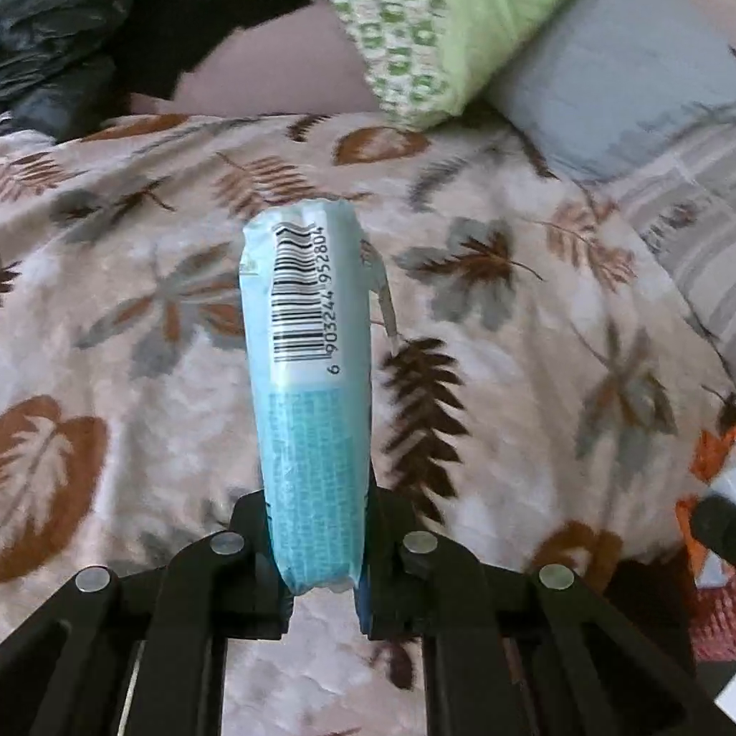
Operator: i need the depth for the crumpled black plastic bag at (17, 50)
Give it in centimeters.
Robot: ~41.9 centimeters
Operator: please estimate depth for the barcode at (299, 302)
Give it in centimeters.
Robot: ~7.4 centimeters
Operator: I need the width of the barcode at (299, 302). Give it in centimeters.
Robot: ~1.1 centimeters
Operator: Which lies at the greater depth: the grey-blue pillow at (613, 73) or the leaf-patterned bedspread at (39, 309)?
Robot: the grey-blue pillow
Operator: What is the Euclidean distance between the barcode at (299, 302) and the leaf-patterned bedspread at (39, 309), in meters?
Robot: ~0.318 meters
